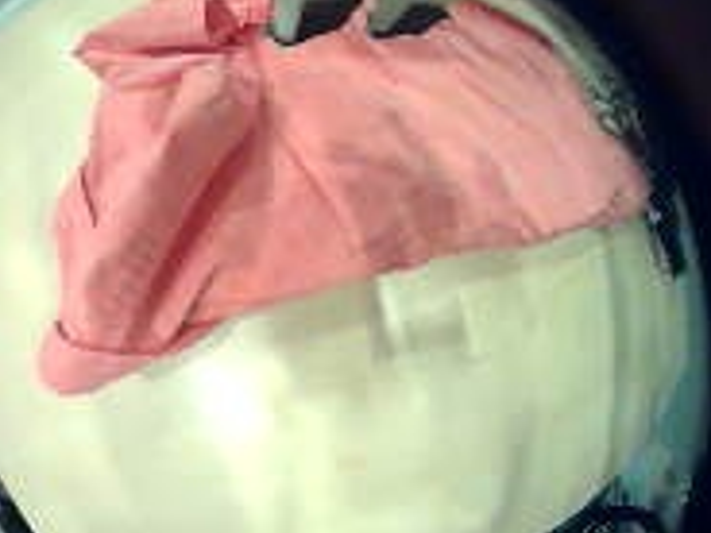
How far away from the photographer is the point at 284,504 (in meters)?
0.168

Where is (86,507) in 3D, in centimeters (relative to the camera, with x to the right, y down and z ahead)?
(-22.4, 21.8, 11.8)

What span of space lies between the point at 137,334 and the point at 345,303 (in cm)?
12.3

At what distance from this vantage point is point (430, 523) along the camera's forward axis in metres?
0.197

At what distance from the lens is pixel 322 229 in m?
0.148

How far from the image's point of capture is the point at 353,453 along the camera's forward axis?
18.2 cm

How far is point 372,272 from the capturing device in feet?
0.491

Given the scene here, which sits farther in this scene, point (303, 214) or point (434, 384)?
point (434, 384)

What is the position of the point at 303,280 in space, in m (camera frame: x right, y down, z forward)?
(-0.024, 0.006, 0.144)

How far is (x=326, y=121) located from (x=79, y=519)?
394 millimetres

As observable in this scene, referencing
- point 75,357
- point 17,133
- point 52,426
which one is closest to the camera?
point 75,357

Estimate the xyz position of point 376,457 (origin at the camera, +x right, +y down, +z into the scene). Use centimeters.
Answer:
(2.6, 12.7, 18.6)

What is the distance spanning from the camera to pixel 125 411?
0.143m

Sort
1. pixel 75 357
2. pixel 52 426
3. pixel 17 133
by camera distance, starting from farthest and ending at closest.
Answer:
pixel 17 133, pixel 52 426, pixel 75 357

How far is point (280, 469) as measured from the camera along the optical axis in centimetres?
16.9

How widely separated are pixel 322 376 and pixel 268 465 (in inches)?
3.02

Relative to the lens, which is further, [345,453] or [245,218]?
[345,453]

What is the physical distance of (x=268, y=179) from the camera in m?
0.152

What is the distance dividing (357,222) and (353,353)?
3.26 inches

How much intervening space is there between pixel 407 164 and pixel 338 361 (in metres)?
0.117

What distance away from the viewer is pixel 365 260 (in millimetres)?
147

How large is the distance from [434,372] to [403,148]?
13.3 cm
